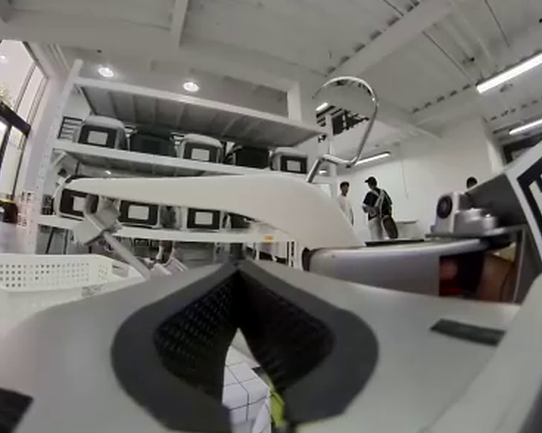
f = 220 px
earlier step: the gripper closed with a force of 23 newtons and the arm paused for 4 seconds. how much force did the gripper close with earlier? it closed with a force of 23 newtons.
Find which of the point at <410, 205> and the point at <159, 224> lies farther from the camera. Reply in plain English. It would be the point at <410, 205>.
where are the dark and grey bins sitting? on the white shelves
What is the depth value of the point at <52, 87>? Reply in plain English. 3.25 m from the camera.
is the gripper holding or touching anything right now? maybe a white item with a grid pattern between its fingers, but contact isn't clear
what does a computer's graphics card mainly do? it handles the work of drawing images and video for the screen.
Which is at a greater distance from the camera, the basket at pixel <46, 277> or the point at <114, 8>? Reply in plain English. The point at <114, 8> is deeper.
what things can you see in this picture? there's a white basket, shelves with dark and grey bins, a curved metal tube, ceiling lights, a few people and the gripper's dark fingers.
